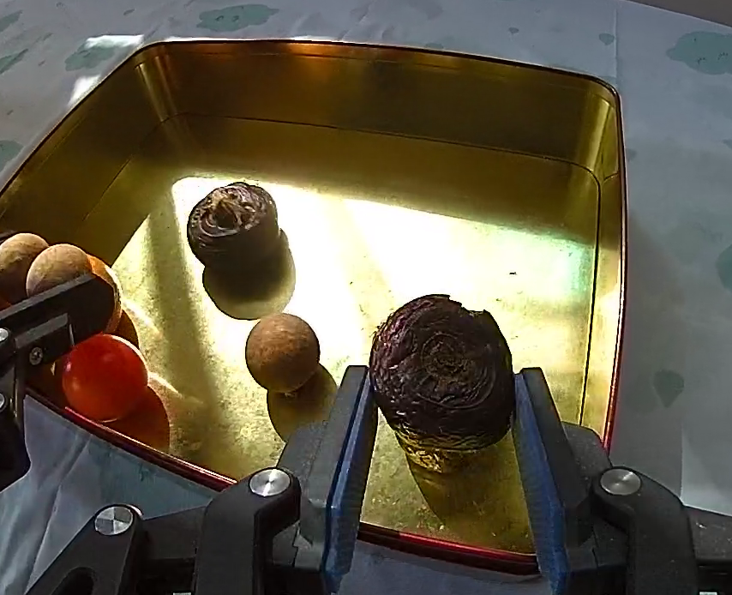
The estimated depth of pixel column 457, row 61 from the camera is 20 cm.
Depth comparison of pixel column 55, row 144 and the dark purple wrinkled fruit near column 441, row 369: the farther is pixel column 55, row 144.
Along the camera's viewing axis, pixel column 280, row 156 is 24 cm out.
